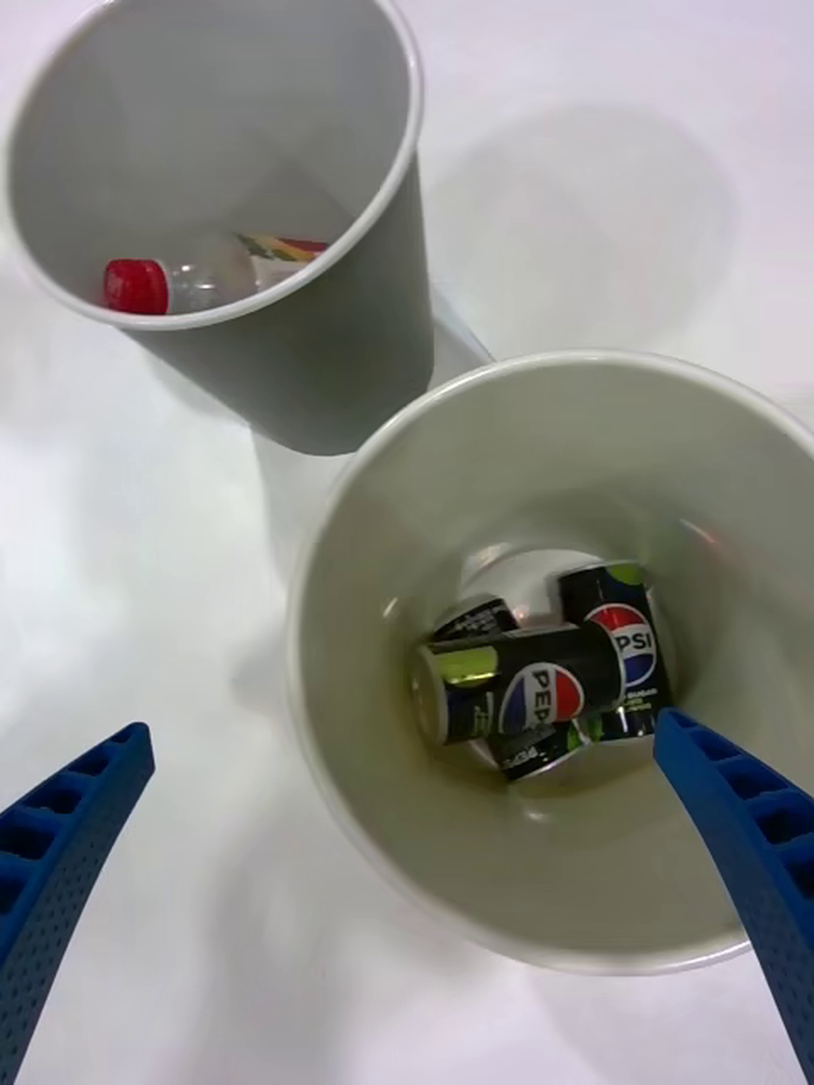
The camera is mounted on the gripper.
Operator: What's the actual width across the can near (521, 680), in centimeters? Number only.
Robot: 5.2
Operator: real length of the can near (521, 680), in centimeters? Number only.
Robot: 11.4
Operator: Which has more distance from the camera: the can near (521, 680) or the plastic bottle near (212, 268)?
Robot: plastic bottle
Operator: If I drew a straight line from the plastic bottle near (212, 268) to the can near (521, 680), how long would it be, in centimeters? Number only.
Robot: 31.2
